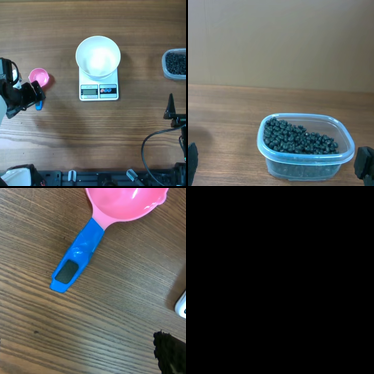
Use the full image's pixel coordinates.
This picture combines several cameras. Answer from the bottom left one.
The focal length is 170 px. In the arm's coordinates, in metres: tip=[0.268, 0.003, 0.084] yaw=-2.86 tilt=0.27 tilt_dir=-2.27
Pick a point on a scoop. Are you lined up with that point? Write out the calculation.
Scoop: pixel (92, 232)
Where the gripper would land: (61, 288)
Offset right in the image ~ 0.027 m
Offset up in the image ~ 0.057 m
Image right, in the arm's axes = (cos(yaw), sin(yaw)) = (cos(-2.86), sin(-2.86)) = (-0.961, -0.278)
Image up, in the arm's axes = (-sin(yaw), cos(yaw)) = (0.278, -0.961)
Move = offset right * image right + offset up * image up = 0.027 * (-0.961, -0.278) + 0.057 * (0.278, -0.961) = (-0.010, -0.062) m
Target = tip + move = (0.268, 0.003) + (-0.010, -0.062) = (0.258, -0.059) m
Distance to move = sqrt((-0.010)**2 + (-0.062)**2) = 0.063 m
Lined up (within 0.02 m)? 0.063 >= 0.02, so no
